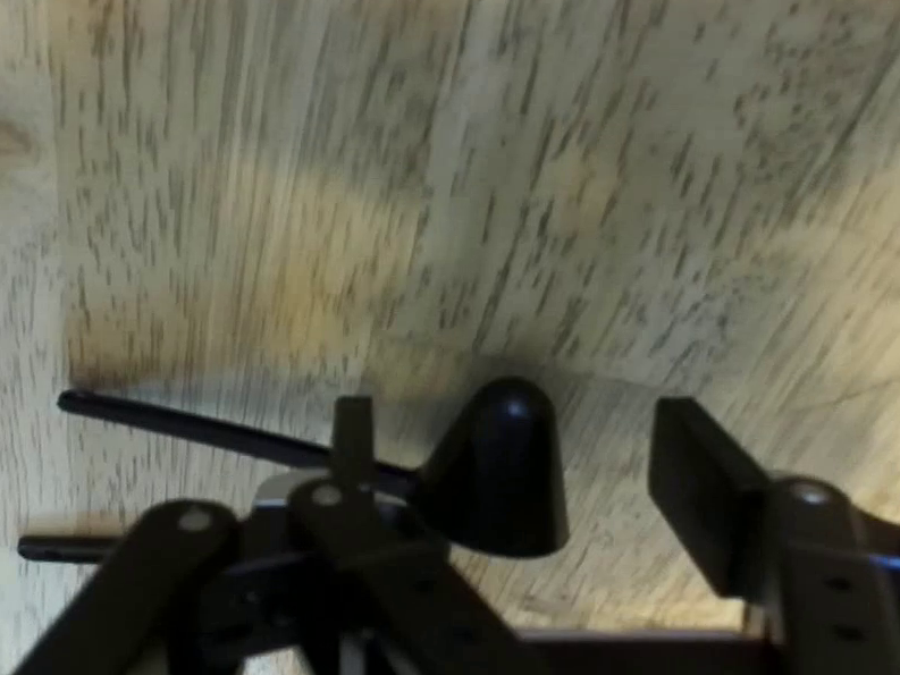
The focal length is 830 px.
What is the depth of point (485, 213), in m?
0.150
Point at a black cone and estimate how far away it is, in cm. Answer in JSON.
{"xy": [489, 501], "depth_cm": 17.1}
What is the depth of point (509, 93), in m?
0.136
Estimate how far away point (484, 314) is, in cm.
16.5
